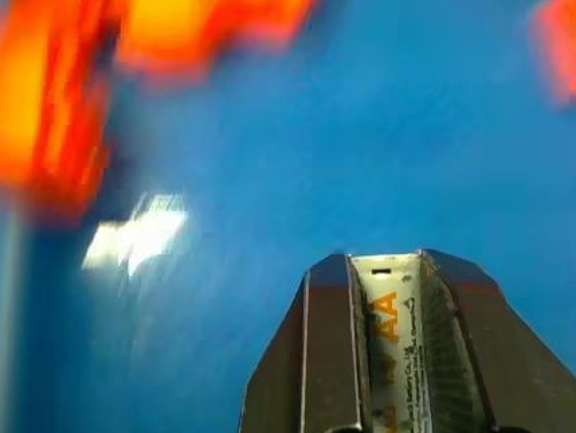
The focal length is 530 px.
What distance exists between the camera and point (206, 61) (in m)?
0.164

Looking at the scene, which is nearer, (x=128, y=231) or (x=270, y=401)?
(x=270, y=401)

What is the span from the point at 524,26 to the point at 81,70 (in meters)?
0.138

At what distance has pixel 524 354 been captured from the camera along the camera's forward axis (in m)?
0.066

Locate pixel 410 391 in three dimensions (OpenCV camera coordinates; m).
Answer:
(0.021, 0.029, 0.087)

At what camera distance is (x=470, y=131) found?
16.1 cm

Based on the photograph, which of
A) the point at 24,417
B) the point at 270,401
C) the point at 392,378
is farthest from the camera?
the point at 24,417

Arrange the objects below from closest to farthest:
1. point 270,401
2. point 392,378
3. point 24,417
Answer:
1. point 270,401
2. point 392,378
3. point 24,417

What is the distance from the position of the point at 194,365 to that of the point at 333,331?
0.254 ft

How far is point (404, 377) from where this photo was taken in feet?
0.287

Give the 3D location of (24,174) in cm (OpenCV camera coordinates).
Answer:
(-6.5, -1.0, 13.3)

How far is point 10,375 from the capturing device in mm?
131

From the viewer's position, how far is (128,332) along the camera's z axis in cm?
14.0

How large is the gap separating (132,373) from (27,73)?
0.272ft

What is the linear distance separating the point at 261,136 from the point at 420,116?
4.9 cm

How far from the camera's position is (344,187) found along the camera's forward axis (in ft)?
0.510

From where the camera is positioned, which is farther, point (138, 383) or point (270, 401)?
point (138, 383)

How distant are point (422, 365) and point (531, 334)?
0.071 ft

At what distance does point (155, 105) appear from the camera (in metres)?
0.161

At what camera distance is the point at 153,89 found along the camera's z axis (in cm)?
16.2

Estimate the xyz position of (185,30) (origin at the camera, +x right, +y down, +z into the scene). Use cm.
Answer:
(-2.9, -5.4, 15.6)

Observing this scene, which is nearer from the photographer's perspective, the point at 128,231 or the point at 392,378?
the point at 392,378

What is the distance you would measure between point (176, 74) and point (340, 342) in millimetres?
119
